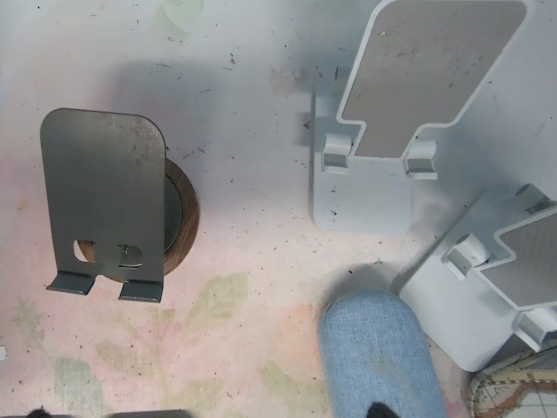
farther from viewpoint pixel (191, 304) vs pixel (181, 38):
pixel (181, 38)
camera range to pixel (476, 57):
0.189 metres
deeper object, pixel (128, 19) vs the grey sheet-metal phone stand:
pixel (128, 19)
